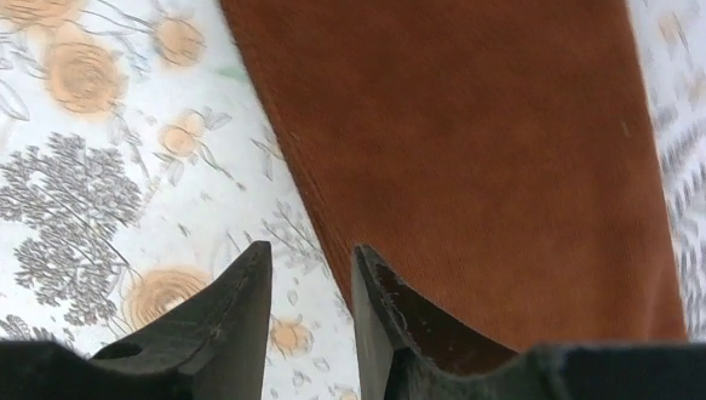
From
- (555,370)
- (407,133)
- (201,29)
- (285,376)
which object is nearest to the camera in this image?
(555,370)

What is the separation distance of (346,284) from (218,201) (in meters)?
0.068

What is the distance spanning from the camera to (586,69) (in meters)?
0.218

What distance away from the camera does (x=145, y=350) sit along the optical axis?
0.234 feet

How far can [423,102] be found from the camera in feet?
0.693

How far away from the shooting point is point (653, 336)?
26.8cm

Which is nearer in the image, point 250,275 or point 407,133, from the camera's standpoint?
point 250,275

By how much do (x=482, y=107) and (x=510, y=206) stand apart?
4.7cm

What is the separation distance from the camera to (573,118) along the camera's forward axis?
0.224 meters

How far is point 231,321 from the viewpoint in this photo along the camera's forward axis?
3.41 inches

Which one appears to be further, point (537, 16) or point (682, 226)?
point (682, 226)

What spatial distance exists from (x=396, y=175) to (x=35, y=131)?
5.73 inches

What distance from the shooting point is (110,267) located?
0.220m

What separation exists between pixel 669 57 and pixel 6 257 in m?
0.294

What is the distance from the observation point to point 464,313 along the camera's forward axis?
0.248 meters

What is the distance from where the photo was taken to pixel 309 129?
8.21 inches

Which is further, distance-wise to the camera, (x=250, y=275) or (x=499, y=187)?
(x=499, y=187)

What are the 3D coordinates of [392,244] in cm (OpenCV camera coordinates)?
(1.7, 1.9, 23.1)

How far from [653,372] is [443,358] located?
39 mm

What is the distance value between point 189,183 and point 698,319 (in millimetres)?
262

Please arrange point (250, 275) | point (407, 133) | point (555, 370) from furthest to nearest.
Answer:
1. point (407, 133)
2. point (250, 275)
3. point (555, 370)

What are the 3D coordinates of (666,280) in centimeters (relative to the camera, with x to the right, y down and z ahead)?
(14.8, 3.8, 26.0)

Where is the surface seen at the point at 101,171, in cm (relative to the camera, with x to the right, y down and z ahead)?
(-10.2, -1.2, 20.5)
